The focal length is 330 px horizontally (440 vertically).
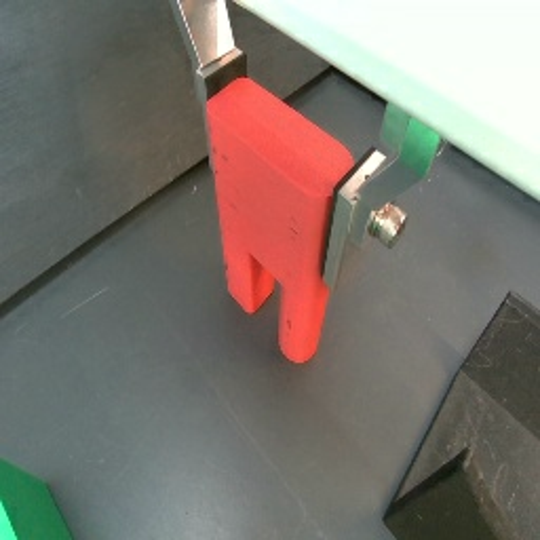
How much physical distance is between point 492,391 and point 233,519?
14.3 cm

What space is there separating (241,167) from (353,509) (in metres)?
0.13

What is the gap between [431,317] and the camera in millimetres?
205

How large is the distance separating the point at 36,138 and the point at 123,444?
0.15 metres

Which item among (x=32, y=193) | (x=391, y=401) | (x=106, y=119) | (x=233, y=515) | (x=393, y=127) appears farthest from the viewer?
(x=106, y=119)

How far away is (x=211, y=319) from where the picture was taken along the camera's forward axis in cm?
20.2

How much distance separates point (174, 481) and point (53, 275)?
0.430ft

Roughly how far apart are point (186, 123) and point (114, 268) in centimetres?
9.8

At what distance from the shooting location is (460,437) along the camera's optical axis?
164 millimetres

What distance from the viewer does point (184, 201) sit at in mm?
249

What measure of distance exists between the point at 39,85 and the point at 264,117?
16.3 cm

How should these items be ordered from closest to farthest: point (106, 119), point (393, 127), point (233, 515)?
point (393, 127) < point (233, 515) < point (106, 119)

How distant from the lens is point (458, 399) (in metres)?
0.17

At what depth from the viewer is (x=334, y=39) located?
0.08 meters

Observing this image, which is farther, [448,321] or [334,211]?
[448,321]

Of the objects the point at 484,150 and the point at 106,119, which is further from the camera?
the point at 106,119

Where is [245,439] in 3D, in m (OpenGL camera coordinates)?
(-0.009, -0.066, -0.169)

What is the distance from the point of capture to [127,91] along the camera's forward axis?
0.23 metres

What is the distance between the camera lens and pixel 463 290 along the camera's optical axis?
215 millimetres

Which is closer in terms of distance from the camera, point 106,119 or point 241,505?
point 241,505

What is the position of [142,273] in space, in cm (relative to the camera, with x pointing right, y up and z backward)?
(-8.0, -0.2, -21.8)

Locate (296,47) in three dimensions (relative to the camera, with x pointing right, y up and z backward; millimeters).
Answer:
(30, 155, -304)

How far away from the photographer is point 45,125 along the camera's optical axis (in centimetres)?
20.3
